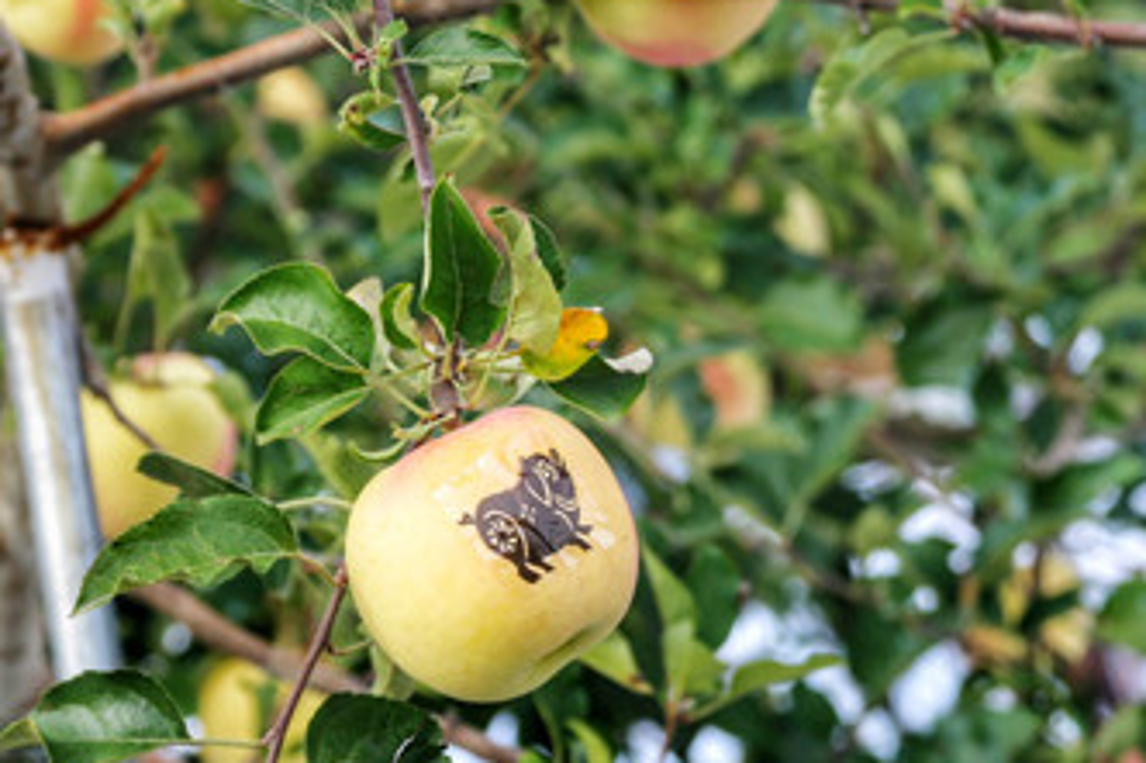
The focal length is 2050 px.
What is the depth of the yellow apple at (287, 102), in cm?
168.3
